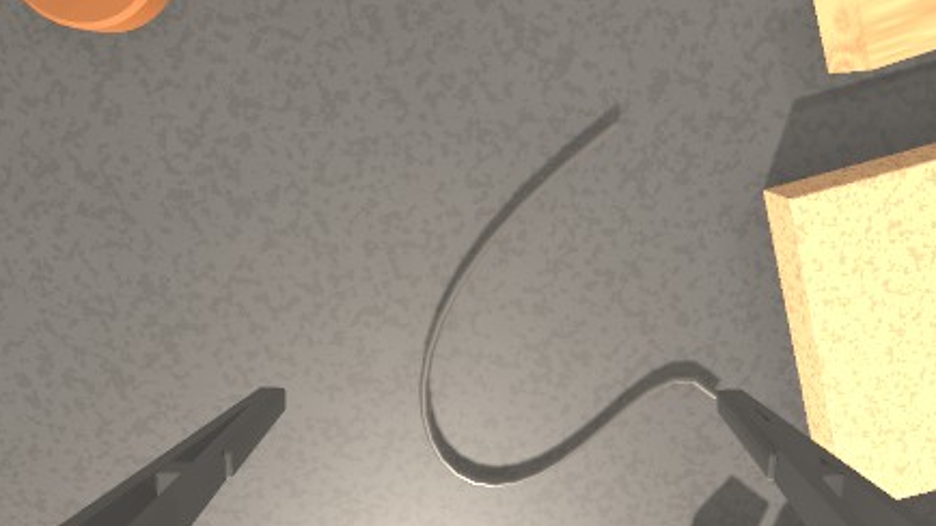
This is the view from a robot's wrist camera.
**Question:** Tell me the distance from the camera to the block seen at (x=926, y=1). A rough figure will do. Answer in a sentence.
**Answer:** From the lens, the block seen at (x=926, y=1) is about 12 inches away.

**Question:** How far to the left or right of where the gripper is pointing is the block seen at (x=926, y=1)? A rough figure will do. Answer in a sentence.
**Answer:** The side offset from the fingertips to the block seen at (x=926, y=1) works out to 9 inches right.

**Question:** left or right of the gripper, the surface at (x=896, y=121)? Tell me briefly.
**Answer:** Measured against the claw, the surface at (x=896, y=121) lies right.

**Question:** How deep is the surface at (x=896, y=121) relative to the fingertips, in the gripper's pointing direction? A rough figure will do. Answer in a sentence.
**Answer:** The fingertips would come level with the surface at (x=896, y=121) after a forward move of 10 inches.

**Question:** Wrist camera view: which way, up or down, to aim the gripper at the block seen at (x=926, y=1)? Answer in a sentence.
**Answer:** Judging by the wrist camera, the tool tip reaches alignment with the block seen at (x=926, y=1) by moving up.

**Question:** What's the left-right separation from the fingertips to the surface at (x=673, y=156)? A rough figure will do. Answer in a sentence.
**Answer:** The left-right offset of the surface at (x=673, y=156) with respect to the end effector is 4 inches right.

